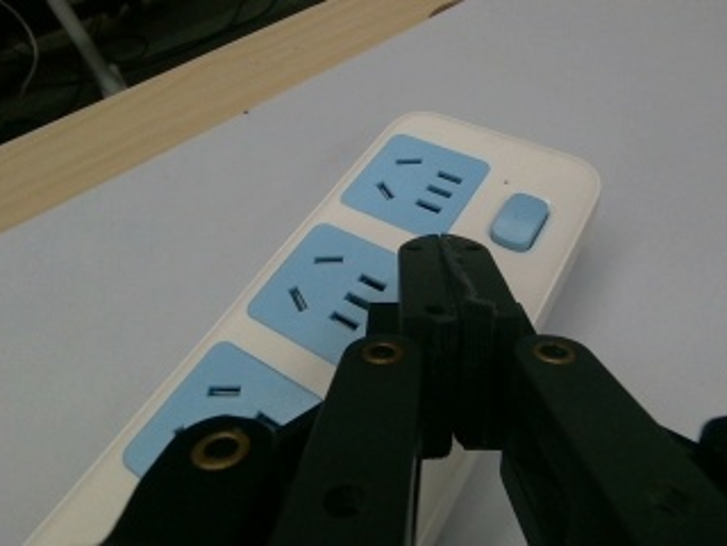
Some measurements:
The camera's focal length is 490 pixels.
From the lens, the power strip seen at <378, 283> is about 12.9 centimeters away.
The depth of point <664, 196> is 16.7 centimeters.
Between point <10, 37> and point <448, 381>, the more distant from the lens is point <10, 37>.
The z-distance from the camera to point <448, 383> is 8.0 centimeters.
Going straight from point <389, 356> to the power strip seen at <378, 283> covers 5.4 centimeters.
